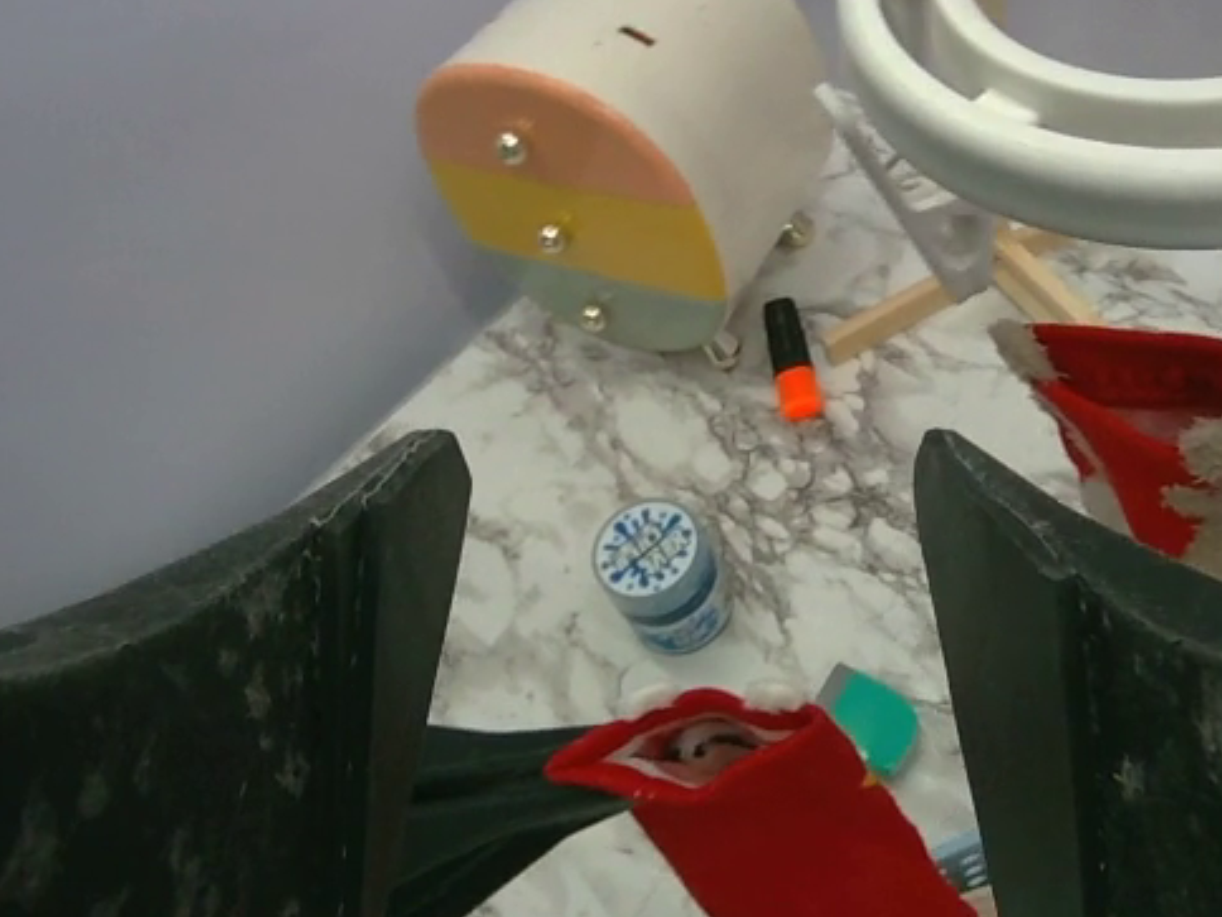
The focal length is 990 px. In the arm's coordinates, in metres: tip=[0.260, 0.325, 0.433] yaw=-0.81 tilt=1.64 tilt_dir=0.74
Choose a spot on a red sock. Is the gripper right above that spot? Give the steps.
Red sock: pixel (761, 807)
Spot straight below the gripper: (867, 852)
Gap right in the picture ~ -0.020 m
Gap up in the picture ~ -0.001 m
Picture right, in the arm's axes = (cos(yaw), sin(yaw)) = (cos(-0.81), sin(-0.81)) = (0.689, -0.724)
Picture up, in the arm's axes = (-sin(yaw), cos(yaw)) = (0.724, 0.689)
Move = gap right * picture right + gap up * picture up = -0.020 * (0.689, -0.724) + (-0.001) * (0.724, 0.689) = (-0.015, 0.014) m
Target = tip + move = (0.260, 0.325) + (-0.015, 0.014) = (0.245, 0.339) m
Length of the move = sqrt((-0.015)**2 + 0.014**2) = 0.021 m
Lined up (within 0.02 m)? 0.021 >= 0.02, so no
